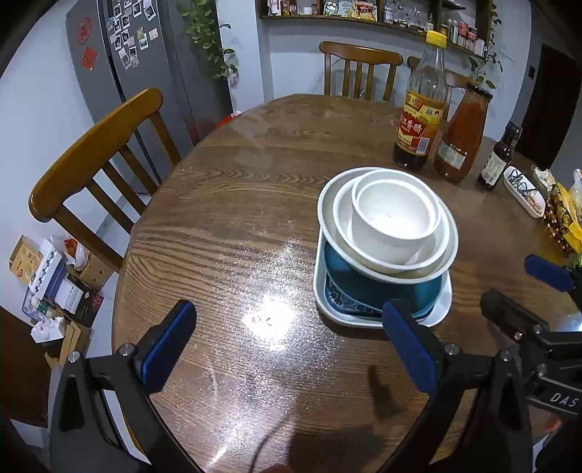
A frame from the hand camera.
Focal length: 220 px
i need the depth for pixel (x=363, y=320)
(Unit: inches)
7.4 inches
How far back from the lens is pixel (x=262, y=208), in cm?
28.9 centimeters
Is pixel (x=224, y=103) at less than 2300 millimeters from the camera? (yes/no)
Yes
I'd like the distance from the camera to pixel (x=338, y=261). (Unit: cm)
19.0 centimeters
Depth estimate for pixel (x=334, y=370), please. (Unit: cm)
17.2 centimeters
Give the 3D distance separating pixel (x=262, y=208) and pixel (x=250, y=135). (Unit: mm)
212 millimeters
